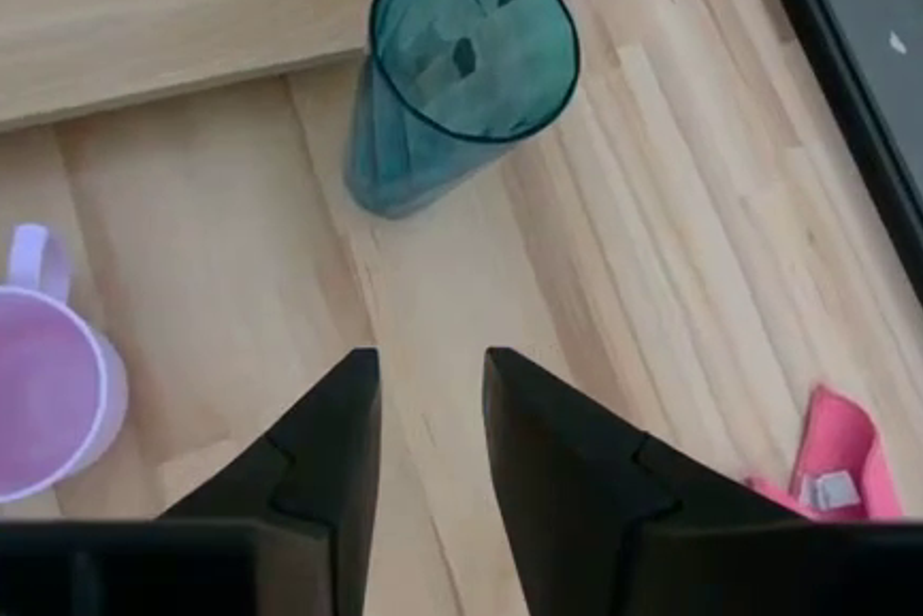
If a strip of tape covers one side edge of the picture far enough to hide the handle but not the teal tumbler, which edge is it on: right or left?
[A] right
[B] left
[B] left
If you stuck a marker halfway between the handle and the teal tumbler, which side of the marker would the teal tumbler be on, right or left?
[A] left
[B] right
[B] right
